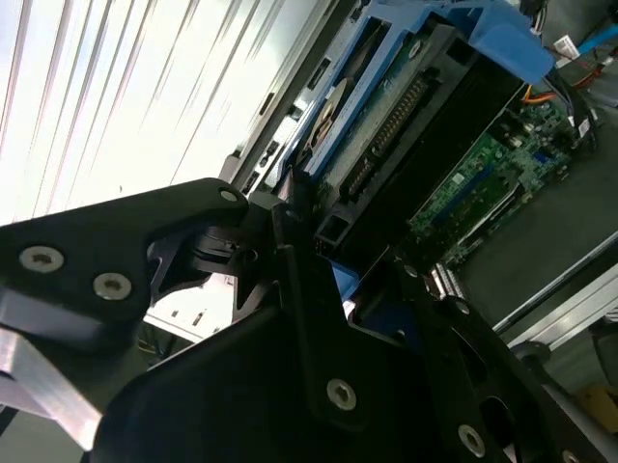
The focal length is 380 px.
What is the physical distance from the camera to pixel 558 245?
421mm

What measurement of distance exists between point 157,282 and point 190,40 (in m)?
0.425

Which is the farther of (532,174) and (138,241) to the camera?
(532,174)

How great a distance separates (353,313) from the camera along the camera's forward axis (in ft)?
0.427

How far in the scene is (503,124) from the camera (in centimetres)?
45.7

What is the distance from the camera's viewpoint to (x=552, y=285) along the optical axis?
15.64 inches

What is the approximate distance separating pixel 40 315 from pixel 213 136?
0.464 metres

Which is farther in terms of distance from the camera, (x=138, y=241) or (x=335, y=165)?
(x=335, y=165)

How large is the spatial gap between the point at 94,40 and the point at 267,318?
494 millimetres

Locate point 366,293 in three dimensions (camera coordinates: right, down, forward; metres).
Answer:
(0.020, 0.022, 0.132)

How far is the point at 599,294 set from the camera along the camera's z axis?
24.40 inches

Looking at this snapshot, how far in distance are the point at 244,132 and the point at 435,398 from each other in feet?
1.511

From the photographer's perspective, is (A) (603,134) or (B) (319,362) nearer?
(B) (319,362)

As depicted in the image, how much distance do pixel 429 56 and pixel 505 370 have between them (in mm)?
87

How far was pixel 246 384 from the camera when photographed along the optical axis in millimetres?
68

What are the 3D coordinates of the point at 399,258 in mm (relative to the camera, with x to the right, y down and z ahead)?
(32, 10, 132)

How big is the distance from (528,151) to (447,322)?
0.460m

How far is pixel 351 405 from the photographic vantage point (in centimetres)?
6.7

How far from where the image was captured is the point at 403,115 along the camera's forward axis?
0.354 feet

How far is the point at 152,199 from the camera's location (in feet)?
0.311

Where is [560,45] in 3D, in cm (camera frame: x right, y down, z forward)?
(25.3, -18.3, 37.7)

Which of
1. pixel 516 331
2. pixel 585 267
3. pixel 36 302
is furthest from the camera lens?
pixel 516 331

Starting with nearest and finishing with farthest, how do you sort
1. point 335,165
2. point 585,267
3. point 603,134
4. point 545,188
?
point 335,165 < point 585,267 < point 603,134 < point 545,188
